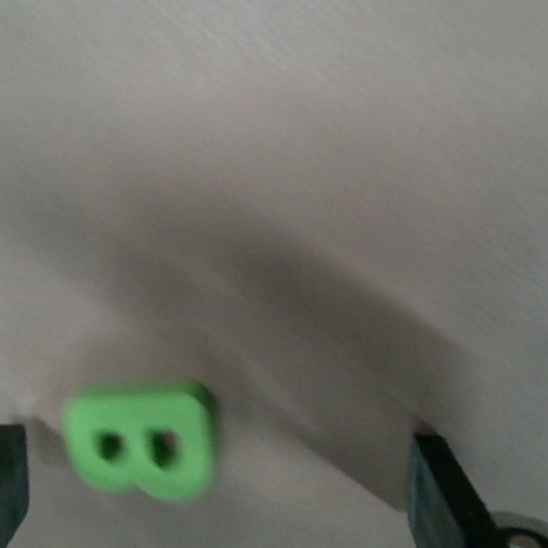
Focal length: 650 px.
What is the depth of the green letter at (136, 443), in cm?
14.3
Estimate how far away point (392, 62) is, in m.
0.13
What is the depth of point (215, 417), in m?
0.14
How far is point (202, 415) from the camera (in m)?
0.14
